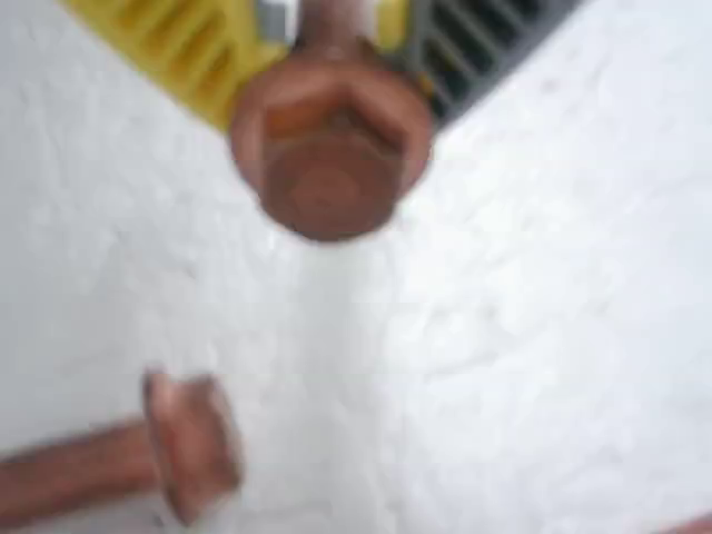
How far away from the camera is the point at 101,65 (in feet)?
0.463

